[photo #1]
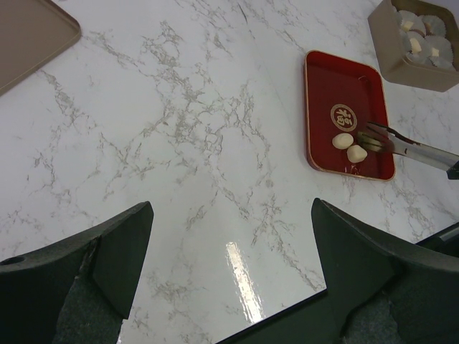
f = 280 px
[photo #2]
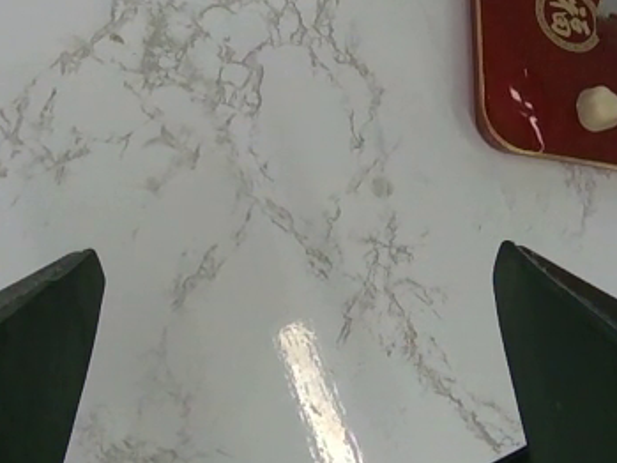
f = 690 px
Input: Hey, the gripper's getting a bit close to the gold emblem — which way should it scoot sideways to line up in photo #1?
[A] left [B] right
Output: [B]
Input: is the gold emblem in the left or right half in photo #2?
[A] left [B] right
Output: [B]
